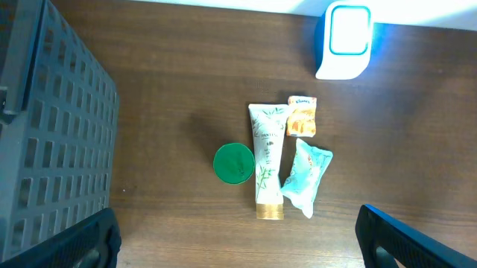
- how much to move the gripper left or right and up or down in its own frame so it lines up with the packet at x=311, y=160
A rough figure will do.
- right: 13 cm, down: 16 cm
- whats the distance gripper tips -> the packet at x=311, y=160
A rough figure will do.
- approximately 37 cm
